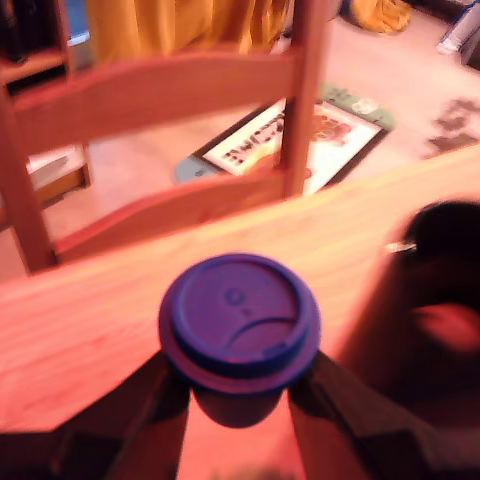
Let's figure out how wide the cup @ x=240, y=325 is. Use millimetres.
33 millimetres
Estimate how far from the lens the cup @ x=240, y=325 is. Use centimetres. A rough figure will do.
9 centimetres
